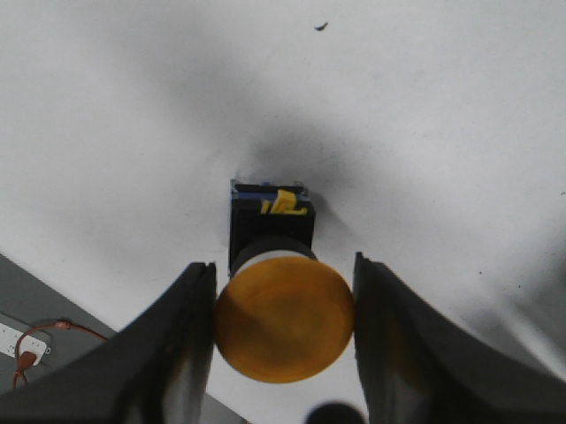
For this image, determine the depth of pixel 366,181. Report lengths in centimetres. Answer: ~18.1 centimetres.
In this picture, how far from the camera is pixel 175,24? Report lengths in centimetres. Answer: ~15.9 centimetres.
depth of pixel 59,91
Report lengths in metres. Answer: ~0.165 metres.
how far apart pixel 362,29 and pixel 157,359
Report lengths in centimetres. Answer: ~13.5 centimetres.
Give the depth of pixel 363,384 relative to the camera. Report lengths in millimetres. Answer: ~115 millimetres.
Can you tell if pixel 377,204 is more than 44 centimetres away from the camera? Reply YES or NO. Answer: NO.
